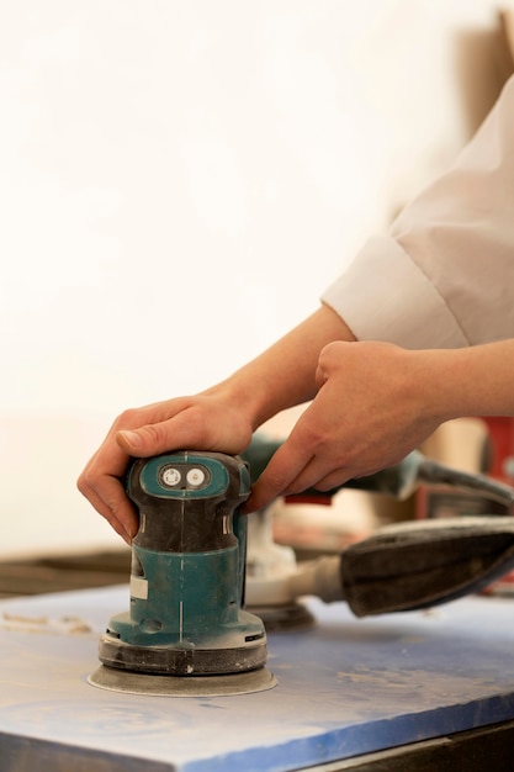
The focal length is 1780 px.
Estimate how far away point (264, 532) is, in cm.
154.1
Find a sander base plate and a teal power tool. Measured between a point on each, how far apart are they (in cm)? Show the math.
Sander base plate: at (181, 682), depth ≈ 116.1 cm
Teal power tool: at (187, 585), depth ≈ 117.5 cm
Offset across the image ≈ 6.2 cm
Depth offset = 117.5 - 116.1 = 1.4 cm
Straight-line distance = √(offset across the image² + depth offset²) = √(6.2² + 1.4²) = 6.4 cm
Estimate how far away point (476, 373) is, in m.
1.18
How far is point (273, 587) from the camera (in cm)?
149.2
